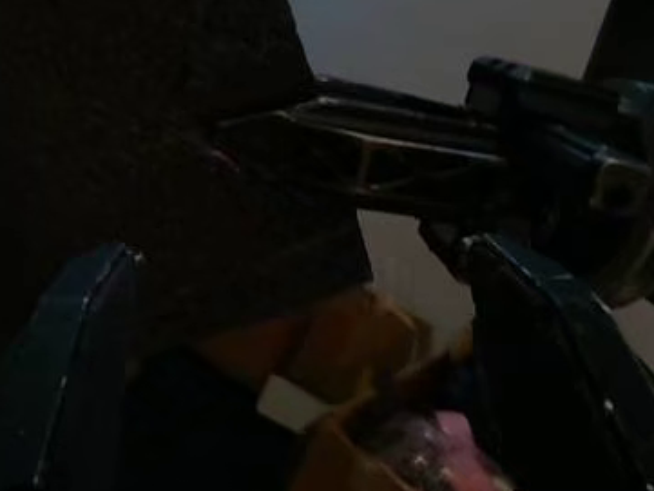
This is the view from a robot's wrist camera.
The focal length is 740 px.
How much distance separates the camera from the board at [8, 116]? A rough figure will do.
About 182 mm from the camera.

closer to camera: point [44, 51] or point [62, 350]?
Point [62, 350], it seems.

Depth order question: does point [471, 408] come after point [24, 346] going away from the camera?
yes

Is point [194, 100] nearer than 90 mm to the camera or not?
no

